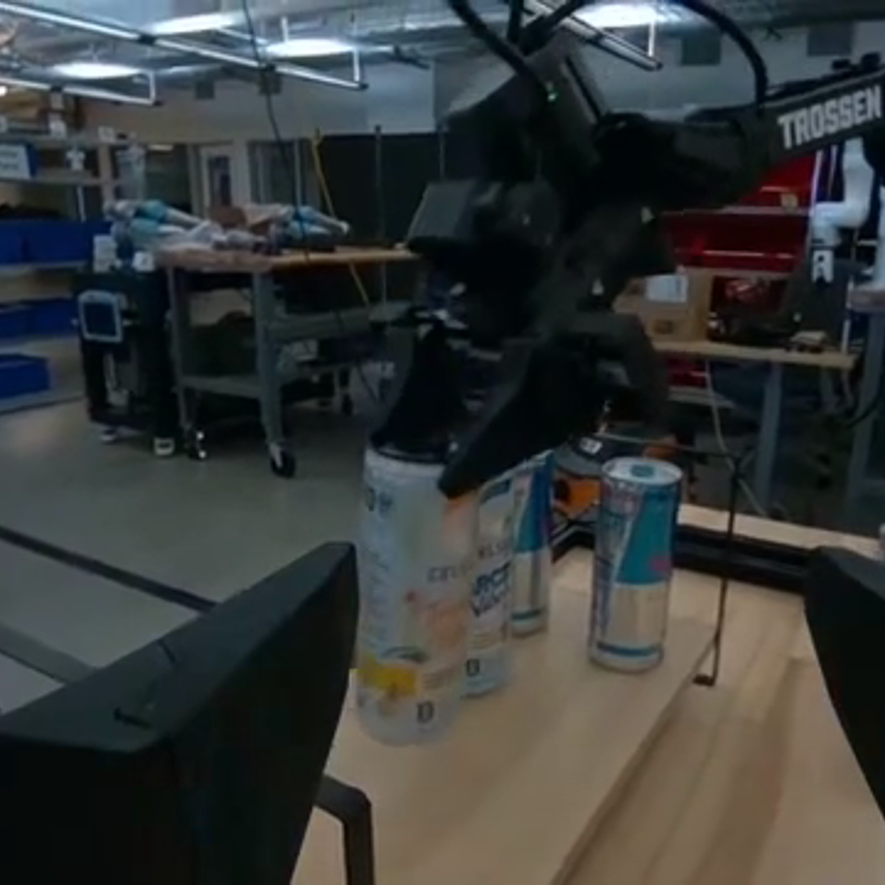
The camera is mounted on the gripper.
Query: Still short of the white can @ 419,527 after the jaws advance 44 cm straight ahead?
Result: no
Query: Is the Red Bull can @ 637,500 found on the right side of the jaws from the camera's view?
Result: yes
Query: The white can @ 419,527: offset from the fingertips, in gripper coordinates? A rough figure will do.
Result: left by 0.06 m; down by 0.11 m; forward by 0.25 m
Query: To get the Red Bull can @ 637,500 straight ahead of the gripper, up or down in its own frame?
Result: down
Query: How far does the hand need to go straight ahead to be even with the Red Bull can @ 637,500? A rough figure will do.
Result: ~0.36 m
